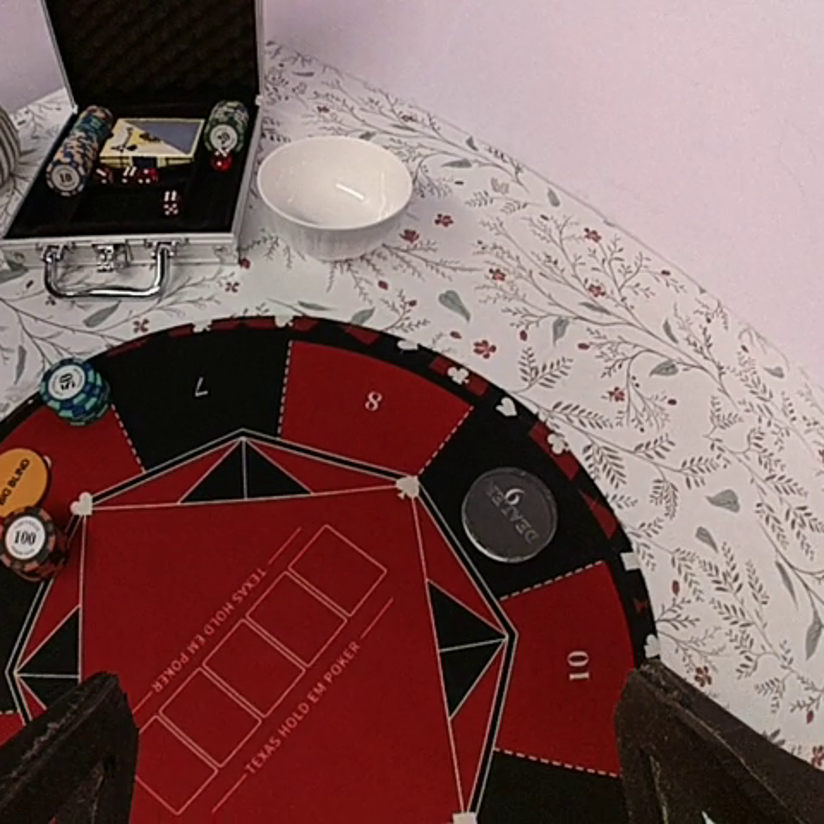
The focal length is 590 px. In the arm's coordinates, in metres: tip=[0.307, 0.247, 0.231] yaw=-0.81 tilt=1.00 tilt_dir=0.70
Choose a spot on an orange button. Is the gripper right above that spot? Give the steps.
Orange button: at (11, 483)
Spot straight below the gripper: (339, 726)
Error right in the image ≈ -0.212 m
Error up in the image ≈ 0.131 m
Image right, in the arm's axes = (cos(yaw), sin(yaw)) = (cos(-0.81), sin(-0.81)) = (0.689, -0.724)
Image up, in the arm's axes = (-sin(yaw), cos(yaw)) = (0.724, 0.689)
Move = error right · image right + error up · image up = -0.212 · (0.689, -0.724) + 0.131 · (0.724, 0.689) = (-0.051, 0.244) m
New position = tip + move = (0.307, 0.247) + (-0.051, 0.244) = (0.256, 0.491) m
Distance to move = √((-0.051)² + 0.244²) = 0.249 m
Lined up (within 0.02 m)? 0.249 ≥ 0.02, so no
